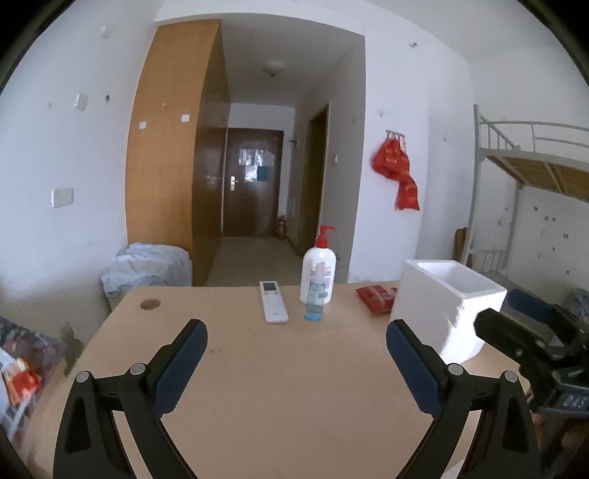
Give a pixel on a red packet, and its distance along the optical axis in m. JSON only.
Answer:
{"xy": [376, 297], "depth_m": 0.539}

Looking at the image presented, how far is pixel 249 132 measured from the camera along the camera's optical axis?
353.1 cm

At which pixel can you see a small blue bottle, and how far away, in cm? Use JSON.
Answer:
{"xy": [315, 306], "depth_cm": 48.0}

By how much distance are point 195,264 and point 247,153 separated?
8.915ft

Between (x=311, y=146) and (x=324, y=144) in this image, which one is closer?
(x=324, y=144)

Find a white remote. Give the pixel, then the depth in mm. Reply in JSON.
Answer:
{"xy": [273, 306], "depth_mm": 500}

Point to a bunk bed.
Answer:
(530, 162)

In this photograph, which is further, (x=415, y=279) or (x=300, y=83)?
(x=300, y=83)

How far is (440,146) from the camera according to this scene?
5.487 feet

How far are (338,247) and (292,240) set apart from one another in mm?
1683

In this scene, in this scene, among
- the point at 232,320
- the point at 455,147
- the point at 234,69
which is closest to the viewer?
the point at 232,320

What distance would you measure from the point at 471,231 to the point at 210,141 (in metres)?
2.47

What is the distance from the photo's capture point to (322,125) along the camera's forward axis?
2387mm

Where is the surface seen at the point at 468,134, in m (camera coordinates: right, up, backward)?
(1.917, 1.359, -1.689)

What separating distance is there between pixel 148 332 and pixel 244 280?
1.99m

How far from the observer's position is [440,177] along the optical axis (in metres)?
1.78

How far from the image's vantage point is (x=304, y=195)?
2980mm

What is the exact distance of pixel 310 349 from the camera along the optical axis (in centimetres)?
39.3

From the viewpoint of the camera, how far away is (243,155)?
365.1 cm

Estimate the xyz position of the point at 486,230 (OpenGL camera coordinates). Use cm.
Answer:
(206.3, 28.4, -180.4)

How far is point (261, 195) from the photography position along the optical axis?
395.0cm
